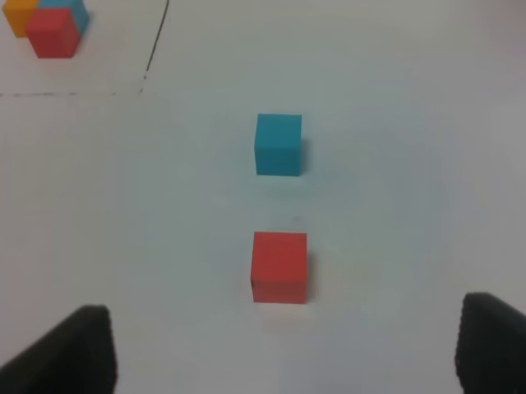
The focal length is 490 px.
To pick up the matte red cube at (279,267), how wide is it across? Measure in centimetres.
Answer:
4.0 centimetres
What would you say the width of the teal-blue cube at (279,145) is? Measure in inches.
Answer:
1.6 inches
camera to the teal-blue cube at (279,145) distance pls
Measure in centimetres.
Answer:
42.9 centimetres
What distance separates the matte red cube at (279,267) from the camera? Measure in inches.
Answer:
14.1 inches
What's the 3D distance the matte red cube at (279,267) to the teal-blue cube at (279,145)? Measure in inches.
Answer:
4.7 inches
